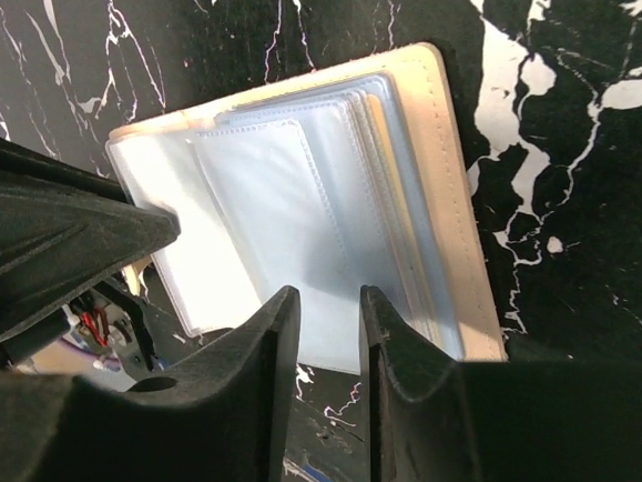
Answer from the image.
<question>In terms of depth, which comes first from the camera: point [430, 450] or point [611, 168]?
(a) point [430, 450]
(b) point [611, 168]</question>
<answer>(a)</answer>
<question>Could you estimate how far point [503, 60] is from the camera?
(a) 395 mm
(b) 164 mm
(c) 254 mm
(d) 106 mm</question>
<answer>(d)</answer>
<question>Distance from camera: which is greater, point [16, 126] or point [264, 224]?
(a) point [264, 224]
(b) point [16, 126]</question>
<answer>(b)</answer>
